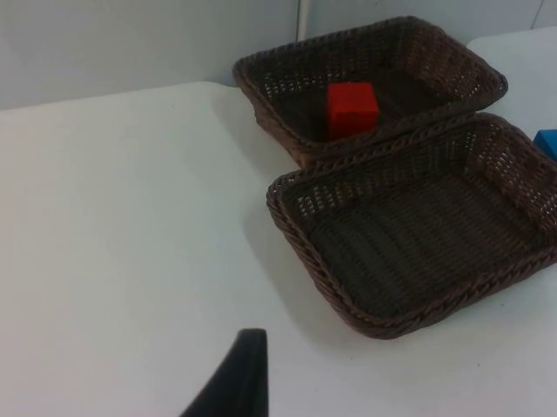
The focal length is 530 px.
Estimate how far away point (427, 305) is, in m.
0.429
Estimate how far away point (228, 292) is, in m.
0.504
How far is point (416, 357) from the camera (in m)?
0.469
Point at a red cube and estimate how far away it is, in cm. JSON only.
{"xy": [352, 109], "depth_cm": 58.5}
